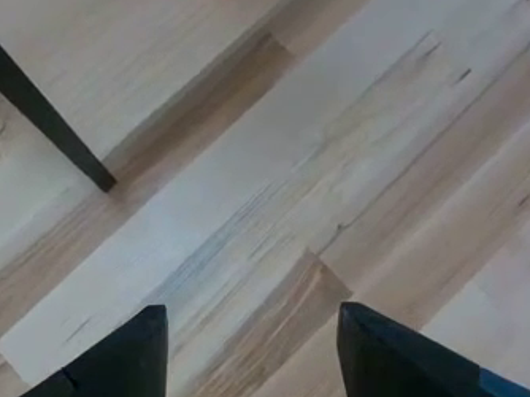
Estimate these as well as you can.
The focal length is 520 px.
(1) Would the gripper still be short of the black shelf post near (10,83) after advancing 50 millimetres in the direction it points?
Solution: Yep.
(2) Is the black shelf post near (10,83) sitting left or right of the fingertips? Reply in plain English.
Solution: To reach the black shelf post near (10,83), the hand has to go left.
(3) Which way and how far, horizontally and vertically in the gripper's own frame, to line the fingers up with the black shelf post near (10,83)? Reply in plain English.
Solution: The in-plane displacement from the gripper axis to the black shelf post near (10,83) amounts to 82 millimetres to the left and 45 millimetres up.
